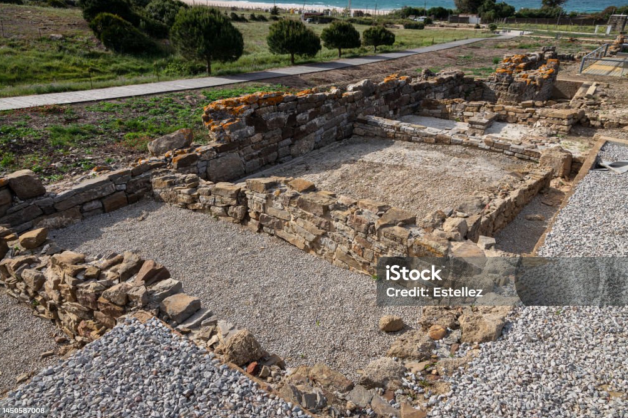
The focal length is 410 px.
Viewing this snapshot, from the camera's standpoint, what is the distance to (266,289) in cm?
661

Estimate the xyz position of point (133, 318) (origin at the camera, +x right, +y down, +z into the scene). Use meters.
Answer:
(-2.17, 1.32, 4.97)

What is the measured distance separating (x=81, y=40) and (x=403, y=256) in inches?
1254

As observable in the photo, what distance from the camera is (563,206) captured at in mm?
7797

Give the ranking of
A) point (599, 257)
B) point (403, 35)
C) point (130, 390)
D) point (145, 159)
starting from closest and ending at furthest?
1. point (130, 390)
2. point (599, 257)
3. point (145, 159)
4. point (403, 35)

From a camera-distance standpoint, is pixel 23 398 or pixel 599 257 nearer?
pixel 23 398

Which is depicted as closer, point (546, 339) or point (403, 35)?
point (546, 339)

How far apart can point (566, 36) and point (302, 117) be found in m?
49.9

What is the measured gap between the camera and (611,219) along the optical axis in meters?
7.10

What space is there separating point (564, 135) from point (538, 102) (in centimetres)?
228

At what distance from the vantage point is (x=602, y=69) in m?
25.5

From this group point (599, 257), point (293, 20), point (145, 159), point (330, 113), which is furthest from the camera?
point (293, 20)

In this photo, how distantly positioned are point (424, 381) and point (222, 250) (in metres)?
4.48

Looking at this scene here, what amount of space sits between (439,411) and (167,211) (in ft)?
23.4

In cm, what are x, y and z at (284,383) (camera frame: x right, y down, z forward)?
(-31, 181, 429)

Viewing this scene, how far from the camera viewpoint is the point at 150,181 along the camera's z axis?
32.6ft

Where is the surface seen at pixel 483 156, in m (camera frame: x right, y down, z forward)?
(4.94, -1.52, 12.05)

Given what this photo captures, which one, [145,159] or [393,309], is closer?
[393,309]

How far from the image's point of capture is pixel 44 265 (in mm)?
6627

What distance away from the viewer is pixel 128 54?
28429 mm

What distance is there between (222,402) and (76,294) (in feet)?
10.7

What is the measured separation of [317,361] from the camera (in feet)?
17.2

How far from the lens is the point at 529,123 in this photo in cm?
1491
